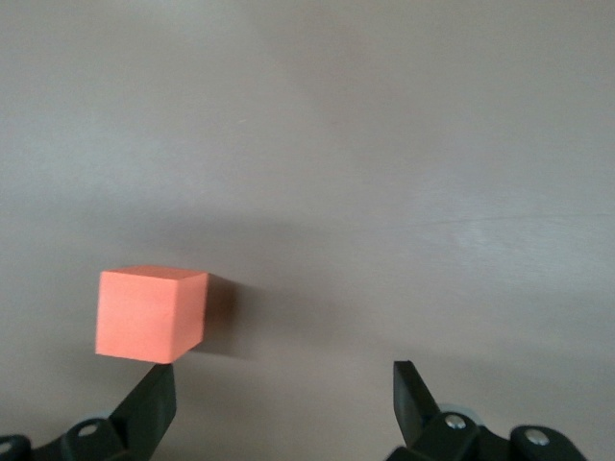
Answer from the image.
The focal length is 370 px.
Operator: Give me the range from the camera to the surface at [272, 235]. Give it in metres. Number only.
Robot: 0.315
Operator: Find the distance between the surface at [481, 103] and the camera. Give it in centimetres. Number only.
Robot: 29.4
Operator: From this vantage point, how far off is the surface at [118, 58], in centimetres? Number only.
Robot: 32.9
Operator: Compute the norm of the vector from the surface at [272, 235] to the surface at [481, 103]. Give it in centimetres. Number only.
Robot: 20.0
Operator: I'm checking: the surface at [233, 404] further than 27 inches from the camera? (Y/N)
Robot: N
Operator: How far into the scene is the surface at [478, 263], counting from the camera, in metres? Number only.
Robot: 0.296
